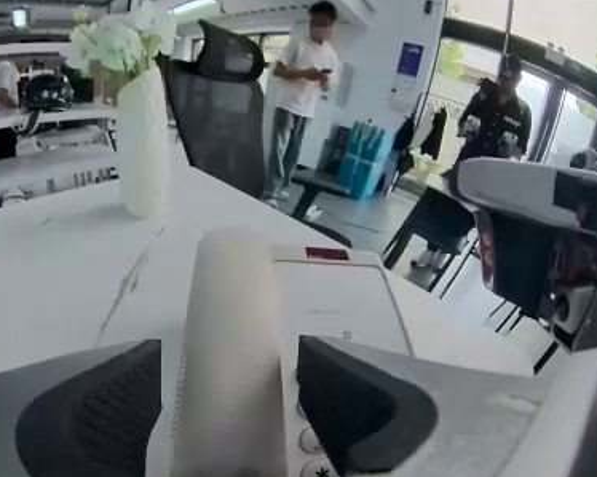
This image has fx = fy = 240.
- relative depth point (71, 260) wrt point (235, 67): -0.476m.
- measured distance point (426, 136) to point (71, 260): 3.784m.
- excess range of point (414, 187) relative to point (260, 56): 2.867m.
